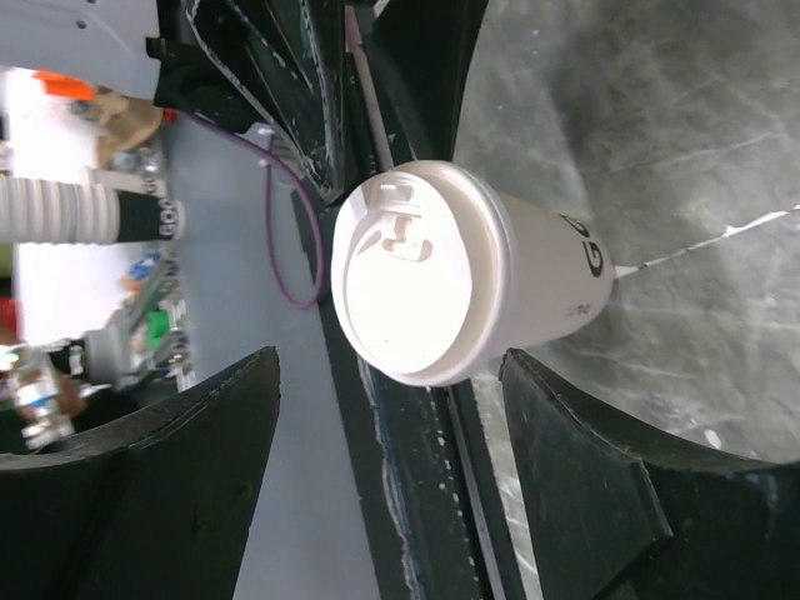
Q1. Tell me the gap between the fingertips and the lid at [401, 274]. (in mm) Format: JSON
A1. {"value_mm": 50}

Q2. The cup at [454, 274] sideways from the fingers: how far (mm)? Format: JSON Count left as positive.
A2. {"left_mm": -21}

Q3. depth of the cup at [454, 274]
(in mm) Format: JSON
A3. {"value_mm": 171}

